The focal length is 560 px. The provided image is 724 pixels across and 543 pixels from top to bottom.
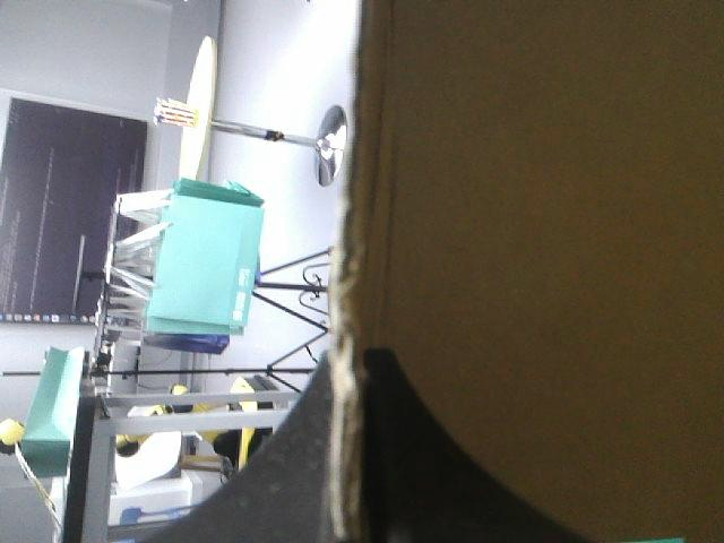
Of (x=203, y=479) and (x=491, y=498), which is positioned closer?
(x=491, y=498)

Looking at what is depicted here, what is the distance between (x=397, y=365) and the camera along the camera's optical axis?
108 millimetres

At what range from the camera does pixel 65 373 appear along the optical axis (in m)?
1.736

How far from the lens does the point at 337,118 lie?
2.840 m

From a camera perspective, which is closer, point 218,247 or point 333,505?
point 333,505

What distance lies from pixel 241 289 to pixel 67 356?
586 millimetres

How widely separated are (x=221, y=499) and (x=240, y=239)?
6.002ft

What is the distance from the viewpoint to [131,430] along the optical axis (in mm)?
1476

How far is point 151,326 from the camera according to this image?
5.754 ft

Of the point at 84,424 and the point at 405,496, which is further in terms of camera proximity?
the point at 84,424

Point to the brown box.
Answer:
(542, 226)

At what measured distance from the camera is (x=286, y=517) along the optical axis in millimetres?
62

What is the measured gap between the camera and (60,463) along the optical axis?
62.50 inches

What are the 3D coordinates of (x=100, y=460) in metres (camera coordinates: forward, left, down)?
(1.411, 0.641, 0.544)

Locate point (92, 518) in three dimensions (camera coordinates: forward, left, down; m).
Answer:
(1.359, 0.637, 0.663)

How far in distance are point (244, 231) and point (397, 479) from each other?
6.026 feet

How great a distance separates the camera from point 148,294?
1.780 m

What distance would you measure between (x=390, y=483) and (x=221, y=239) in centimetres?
182.2
